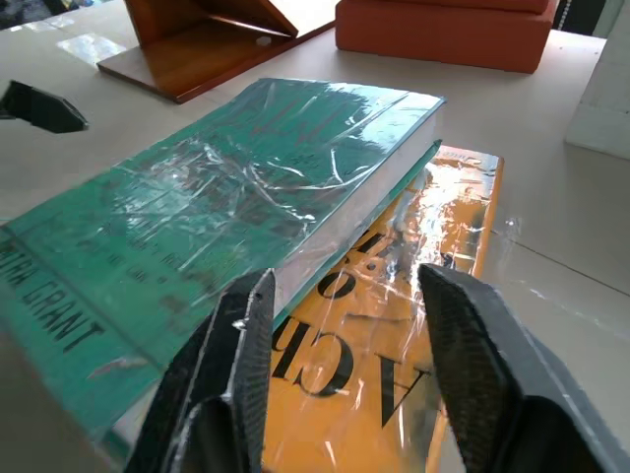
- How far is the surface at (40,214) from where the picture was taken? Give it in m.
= 0.213
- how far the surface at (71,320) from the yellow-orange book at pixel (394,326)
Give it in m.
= 0.134
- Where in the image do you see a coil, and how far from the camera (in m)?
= can't see any coil
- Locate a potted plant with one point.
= no potted plant in this image
